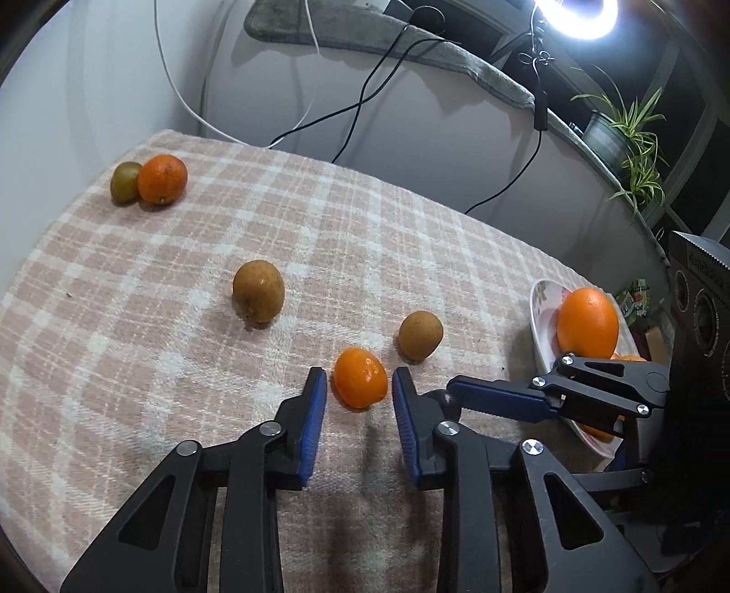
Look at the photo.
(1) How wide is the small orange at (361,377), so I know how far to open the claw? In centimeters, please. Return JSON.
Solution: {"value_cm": 2.5}
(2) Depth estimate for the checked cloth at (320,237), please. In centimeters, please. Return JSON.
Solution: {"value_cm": 19.0}
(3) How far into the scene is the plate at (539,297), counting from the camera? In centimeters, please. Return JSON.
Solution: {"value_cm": 20.4}
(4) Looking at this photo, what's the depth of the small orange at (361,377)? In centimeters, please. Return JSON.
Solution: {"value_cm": 12.1}
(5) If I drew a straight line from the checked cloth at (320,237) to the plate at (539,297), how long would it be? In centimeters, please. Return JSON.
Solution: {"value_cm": 18.5}
